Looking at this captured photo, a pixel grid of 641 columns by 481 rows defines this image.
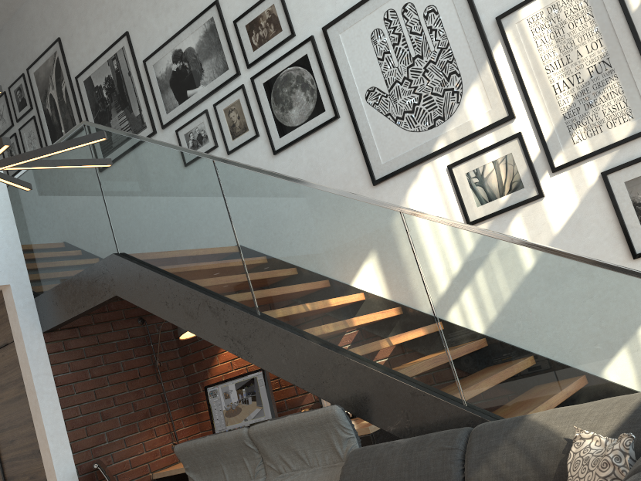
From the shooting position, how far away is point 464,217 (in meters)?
4.26

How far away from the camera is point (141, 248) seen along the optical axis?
4375 millimetres

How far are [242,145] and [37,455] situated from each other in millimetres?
2746

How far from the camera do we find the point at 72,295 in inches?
188

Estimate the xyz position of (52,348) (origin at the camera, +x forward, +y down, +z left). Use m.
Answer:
(5.06, 0.81, 2.00)

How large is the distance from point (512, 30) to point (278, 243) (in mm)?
1859

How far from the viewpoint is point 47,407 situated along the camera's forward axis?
4877mm

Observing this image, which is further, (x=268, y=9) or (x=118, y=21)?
(x=118, y=21)

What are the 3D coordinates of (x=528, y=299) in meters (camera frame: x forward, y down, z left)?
(2.88, 0.25, -0.87)

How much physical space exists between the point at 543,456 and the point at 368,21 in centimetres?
314

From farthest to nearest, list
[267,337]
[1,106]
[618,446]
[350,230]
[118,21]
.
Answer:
[1,106], [118,21], [267,337], [350,230], [618,446]

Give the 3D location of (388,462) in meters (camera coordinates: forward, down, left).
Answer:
(2.94, 0.96, -0.29)

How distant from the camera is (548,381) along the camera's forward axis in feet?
9.32

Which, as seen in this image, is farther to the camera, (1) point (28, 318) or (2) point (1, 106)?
(2) point (1, 106)

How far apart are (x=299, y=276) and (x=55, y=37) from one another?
15.2 ft

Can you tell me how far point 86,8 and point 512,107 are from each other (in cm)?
435

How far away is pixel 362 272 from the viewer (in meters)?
3.37

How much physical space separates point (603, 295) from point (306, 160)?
2.73m

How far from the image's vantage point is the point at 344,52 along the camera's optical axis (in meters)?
4.74

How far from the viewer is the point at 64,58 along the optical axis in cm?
671

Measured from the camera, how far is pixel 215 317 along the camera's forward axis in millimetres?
3937

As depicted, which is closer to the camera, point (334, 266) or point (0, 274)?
point (334, 266)

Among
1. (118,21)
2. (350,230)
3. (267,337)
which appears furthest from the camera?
(118,21)
